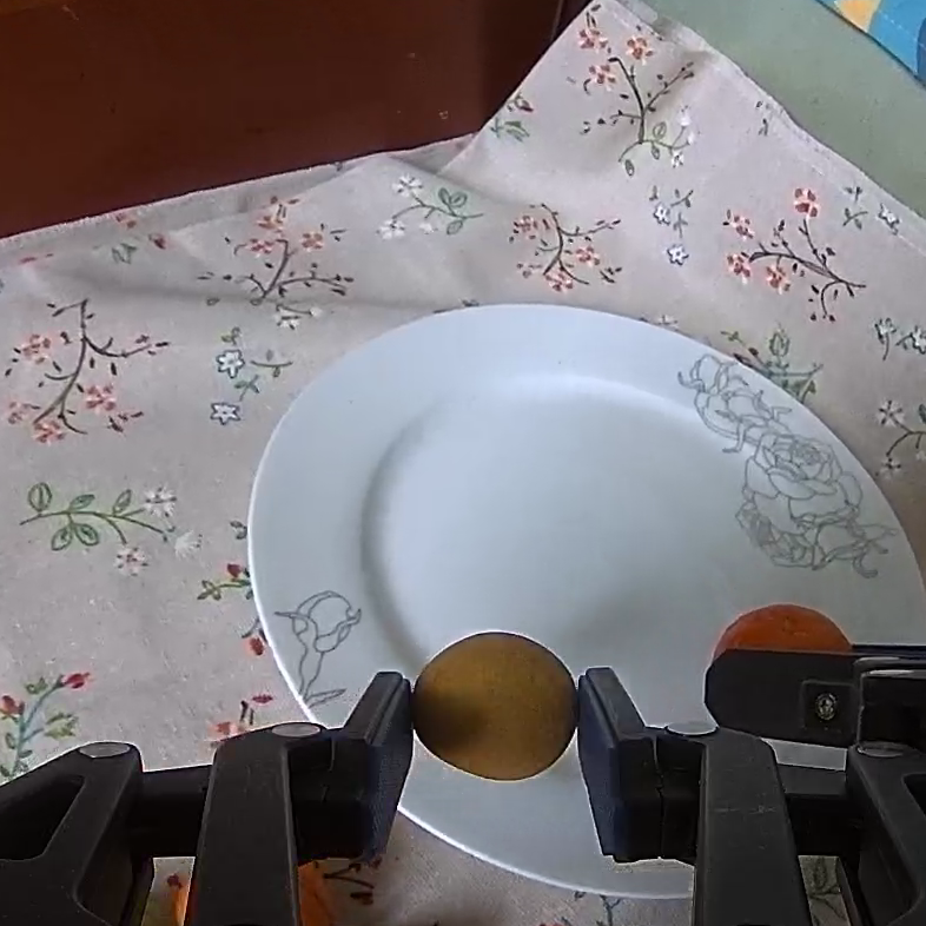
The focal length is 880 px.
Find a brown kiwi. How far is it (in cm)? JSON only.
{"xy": [496, 706], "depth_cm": 14.2}
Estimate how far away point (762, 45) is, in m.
0.307
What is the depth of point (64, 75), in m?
0.251
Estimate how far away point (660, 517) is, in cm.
27.1
